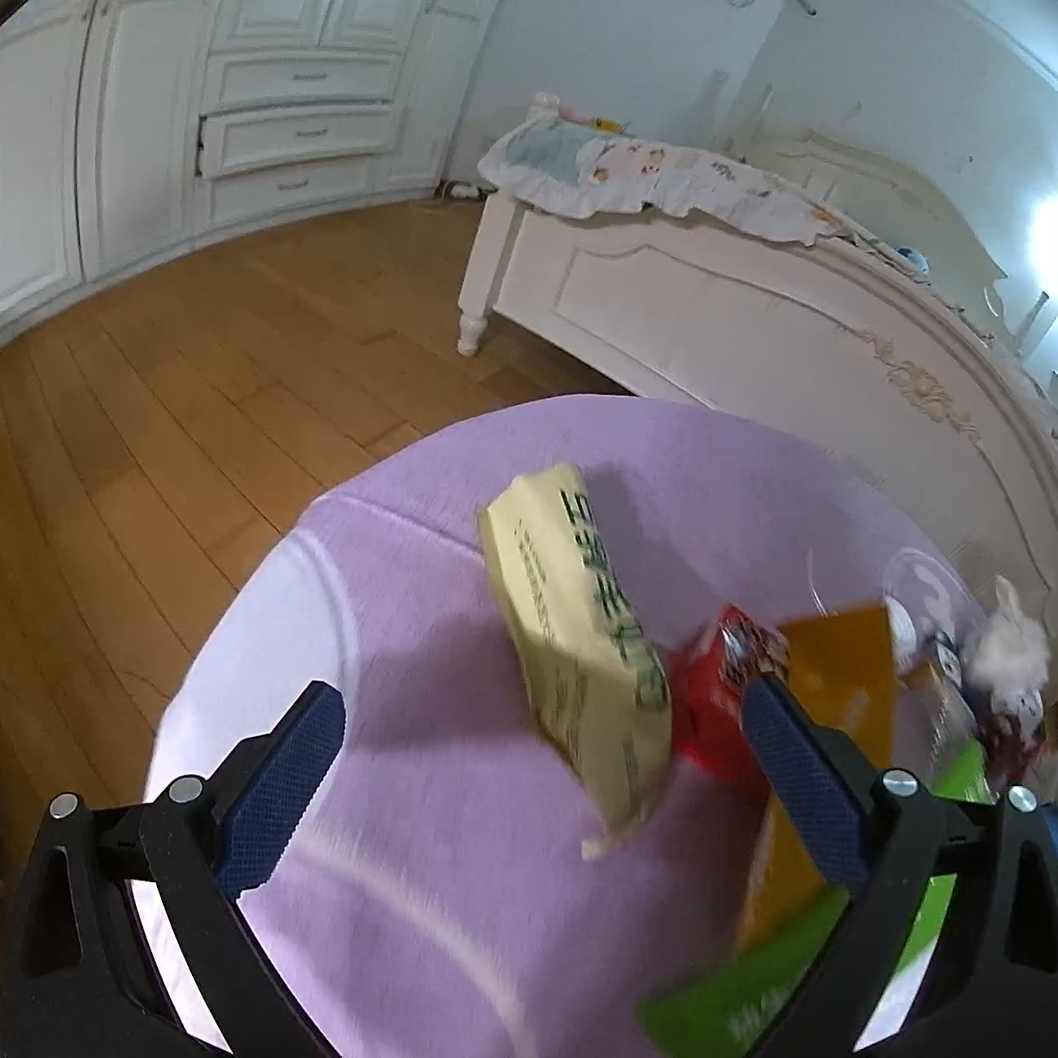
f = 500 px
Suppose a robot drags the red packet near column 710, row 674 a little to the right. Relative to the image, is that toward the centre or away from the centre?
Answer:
away from the centre
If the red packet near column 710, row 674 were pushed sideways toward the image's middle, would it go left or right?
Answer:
left
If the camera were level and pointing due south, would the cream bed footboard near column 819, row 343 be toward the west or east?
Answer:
west
